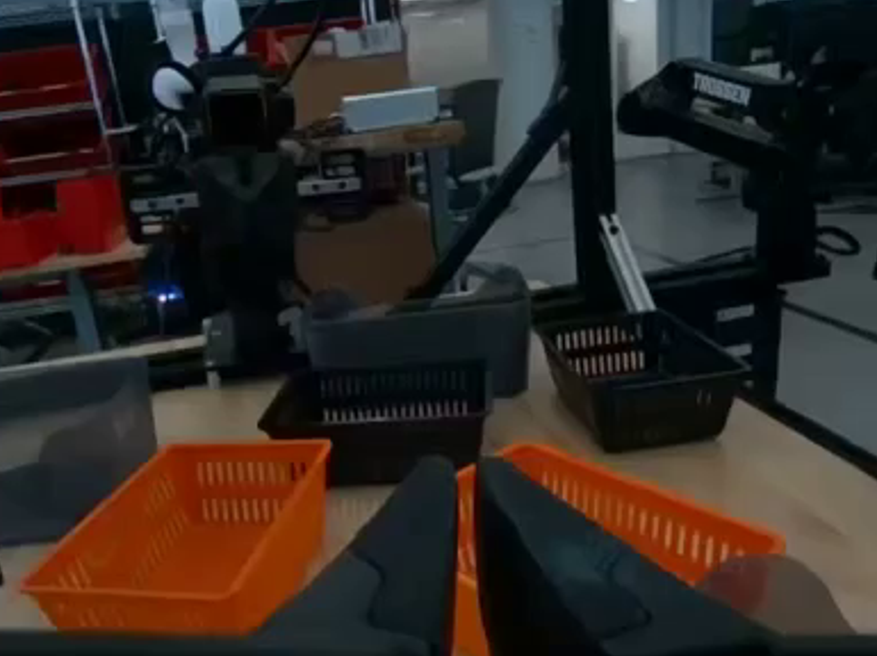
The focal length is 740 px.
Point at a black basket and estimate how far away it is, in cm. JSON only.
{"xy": [634, 349], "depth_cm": 63.5}
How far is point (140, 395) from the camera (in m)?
0.568
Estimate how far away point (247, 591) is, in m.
0.338
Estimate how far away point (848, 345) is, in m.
2.915
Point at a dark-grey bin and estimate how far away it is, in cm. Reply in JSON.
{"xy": [465, 326], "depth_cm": 60.4}
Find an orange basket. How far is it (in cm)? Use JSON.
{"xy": [187, 554], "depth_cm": 45.8}
